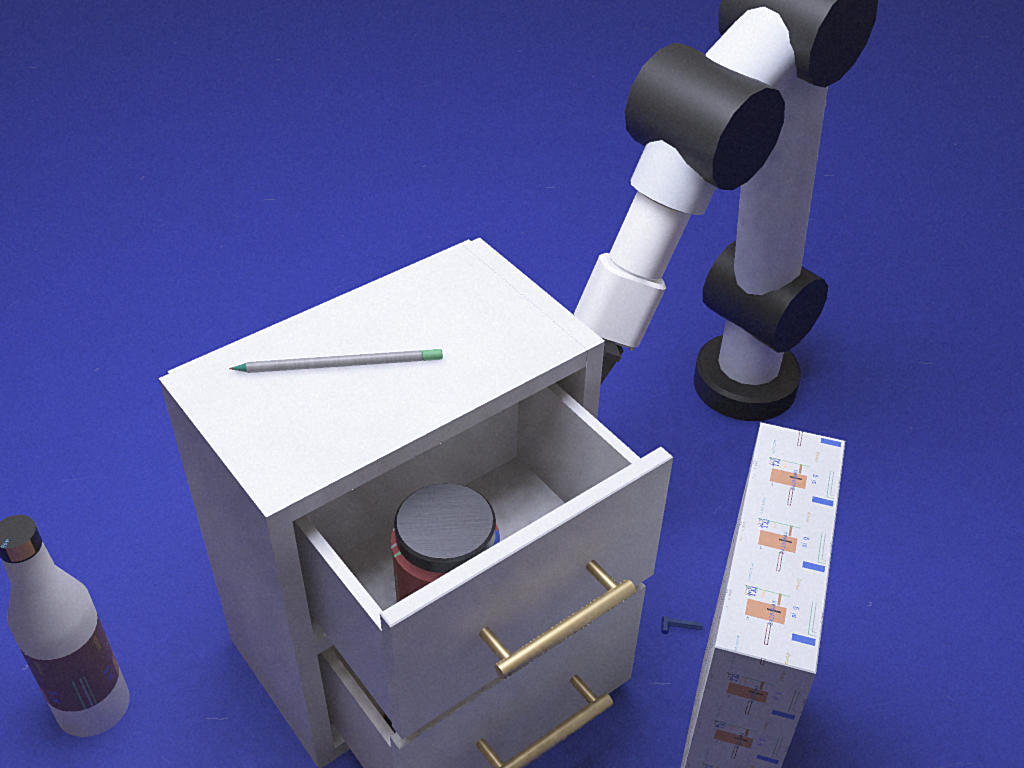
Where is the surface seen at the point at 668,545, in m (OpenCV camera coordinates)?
(0.150, 0.154, 1.084)

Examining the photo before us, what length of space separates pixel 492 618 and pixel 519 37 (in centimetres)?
129.2

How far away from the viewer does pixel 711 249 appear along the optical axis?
1421mm

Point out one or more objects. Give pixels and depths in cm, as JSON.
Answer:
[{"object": "box", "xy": [768, 605], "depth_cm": 67.2}, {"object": "pen", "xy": [340, 361], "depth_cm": 78.6}]

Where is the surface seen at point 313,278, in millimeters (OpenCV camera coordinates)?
(-239, -127, 1367)

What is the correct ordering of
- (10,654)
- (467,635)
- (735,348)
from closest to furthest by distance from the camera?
(467,635)
(10,654)
(735,348)

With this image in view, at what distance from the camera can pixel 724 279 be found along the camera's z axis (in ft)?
3.715

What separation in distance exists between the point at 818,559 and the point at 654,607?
1.162 ft

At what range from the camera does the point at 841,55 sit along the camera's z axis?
0.903m

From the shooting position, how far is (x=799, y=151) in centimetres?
97.7

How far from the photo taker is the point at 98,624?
881 millimetres

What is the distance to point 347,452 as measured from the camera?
73.4 centimetres

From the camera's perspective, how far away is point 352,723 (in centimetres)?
86.5

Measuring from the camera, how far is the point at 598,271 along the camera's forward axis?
944mm

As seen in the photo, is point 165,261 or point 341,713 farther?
point 165,261

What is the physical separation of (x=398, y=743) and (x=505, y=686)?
0.089 metres

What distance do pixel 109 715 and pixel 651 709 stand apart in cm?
44.8

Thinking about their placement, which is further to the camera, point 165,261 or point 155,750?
point 165,261
